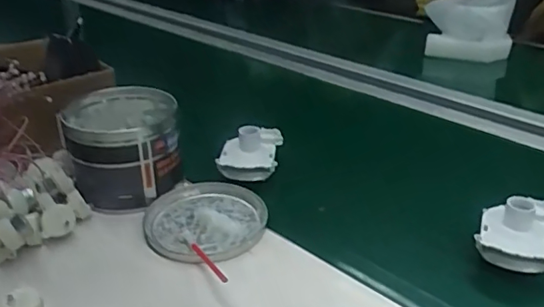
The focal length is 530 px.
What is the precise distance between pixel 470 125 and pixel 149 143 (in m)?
0.517

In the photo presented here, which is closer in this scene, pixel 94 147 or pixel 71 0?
pixel 94 147

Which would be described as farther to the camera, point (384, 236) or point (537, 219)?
point (384, 236)

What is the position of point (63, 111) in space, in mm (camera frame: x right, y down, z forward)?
(-244, -49, 623)

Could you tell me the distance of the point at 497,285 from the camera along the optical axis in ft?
3.319

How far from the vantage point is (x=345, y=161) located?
1151 millimetres

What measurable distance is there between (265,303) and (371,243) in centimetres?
74.3

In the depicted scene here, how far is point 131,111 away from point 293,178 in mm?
598

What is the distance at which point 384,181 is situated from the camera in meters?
1.093

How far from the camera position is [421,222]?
108.2cm

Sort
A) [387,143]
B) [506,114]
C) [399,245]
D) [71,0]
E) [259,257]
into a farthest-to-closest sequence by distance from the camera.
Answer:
[71,0] > [399,245] > [387,143] > [506,114] > [259,257]

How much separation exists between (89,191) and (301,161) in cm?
64.9

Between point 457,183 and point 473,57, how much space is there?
30.6 cm

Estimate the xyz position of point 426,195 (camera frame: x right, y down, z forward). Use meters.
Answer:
(0.298, 0.080, 1.031)

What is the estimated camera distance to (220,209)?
1.937 ft

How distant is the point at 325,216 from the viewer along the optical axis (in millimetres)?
1244

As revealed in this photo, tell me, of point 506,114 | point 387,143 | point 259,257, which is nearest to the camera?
point 259,257

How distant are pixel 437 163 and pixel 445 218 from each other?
0.432 feet

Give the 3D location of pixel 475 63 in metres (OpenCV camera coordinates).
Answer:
(0.428, -0.190, 1.121)

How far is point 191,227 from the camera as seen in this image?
22.13 inches

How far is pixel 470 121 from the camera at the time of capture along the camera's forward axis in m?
0.837

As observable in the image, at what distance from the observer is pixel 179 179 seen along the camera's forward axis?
2.042ft
